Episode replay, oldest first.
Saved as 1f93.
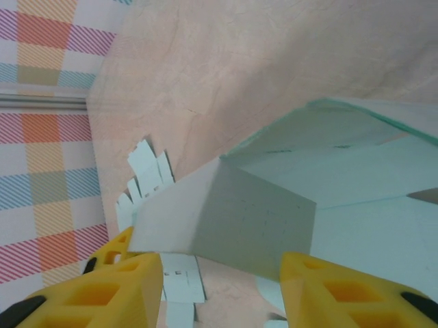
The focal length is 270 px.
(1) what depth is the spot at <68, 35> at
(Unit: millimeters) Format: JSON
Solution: {"estimate_mm": 551}
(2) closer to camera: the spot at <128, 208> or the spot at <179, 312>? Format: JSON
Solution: {"estimate": "spot at <179, 312>"}
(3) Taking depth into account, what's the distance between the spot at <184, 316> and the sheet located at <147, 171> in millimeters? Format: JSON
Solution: {"estimate_mm": 251}
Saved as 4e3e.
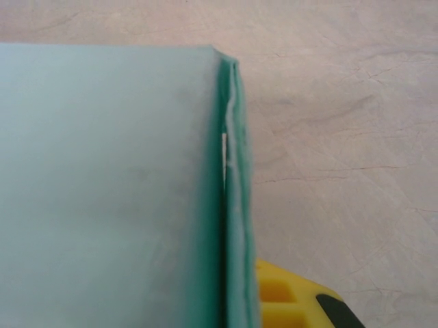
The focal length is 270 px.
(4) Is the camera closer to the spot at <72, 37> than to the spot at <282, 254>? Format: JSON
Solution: {"estimate": false}
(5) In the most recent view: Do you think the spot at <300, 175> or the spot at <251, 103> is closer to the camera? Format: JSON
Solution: {"estimate": "spot at <300, 175>"}
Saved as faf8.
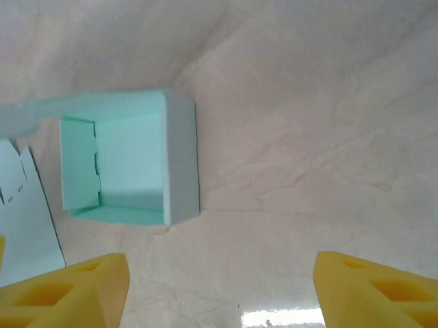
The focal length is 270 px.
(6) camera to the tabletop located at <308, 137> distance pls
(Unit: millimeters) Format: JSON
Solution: {"estimate_mm": 187}
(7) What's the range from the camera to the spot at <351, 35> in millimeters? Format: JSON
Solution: {"estimate_mm": 169}
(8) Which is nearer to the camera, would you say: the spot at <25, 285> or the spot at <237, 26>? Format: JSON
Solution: {"estimate": "spot at <25, 285>"}
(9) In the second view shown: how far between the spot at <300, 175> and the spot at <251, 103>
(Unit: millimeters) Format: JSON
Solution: {"estimate_mm": 80}
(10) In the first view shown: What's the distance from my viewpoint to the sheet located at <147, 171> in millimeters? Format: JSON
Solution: {"estimate_mm": 490}
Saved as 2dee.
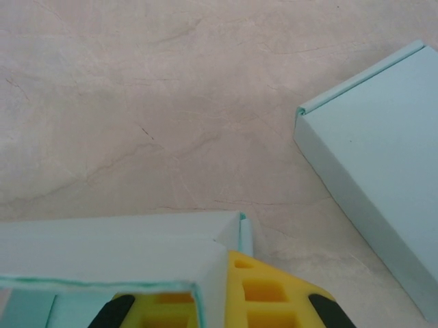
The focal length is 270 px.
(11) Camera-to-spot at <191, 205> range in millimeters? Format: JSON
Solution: {"estimate_mm": 215}
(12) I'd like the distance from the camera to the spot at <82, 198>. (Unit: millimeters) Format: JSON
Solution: {"estimate_mm": 234}
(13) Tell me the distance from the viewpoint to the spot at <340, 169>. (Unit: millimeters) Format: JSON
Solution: {"estimate_mm": 170}
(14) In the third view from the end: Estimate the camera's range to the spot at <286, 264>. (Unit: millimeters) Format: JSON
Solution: {"estimate_mm": 175}
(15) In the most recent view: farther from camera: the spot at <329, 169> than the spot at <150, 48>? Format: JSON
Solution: {"estimate": false}
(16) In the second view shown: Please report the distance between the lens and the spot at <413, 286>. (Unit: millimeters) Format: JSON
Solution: {"estimate_mm": 162}
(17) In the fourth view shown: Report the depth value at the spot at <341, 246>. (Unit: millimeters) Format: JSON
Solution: {"estimate_mm": 187}
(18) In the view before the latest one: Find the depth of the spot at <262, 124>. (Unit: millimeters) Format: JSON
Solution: {"estimate_mm": 205}
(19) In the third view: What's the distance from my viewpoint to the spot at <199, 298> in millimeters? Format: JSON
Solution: {"estimate_mm": 246}
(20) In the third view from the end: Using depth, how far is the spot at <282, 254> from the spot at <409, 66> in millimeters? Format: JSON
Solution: {"estimate_mm": 212}
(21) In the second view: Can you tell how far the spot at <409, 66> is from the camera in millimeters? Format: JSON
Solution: {"estimate_mm": 244}
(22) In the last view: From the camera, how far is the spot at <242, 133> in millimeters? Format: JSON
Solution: {"estimate_mm": 231}
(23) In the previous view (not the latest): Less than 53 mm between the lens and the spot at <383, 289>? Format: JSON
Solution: {"estimate": false}
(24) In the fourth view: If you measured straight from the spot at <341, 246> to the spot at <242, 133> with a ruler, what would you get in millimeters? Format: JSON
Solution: {"estimate_mm": 115}
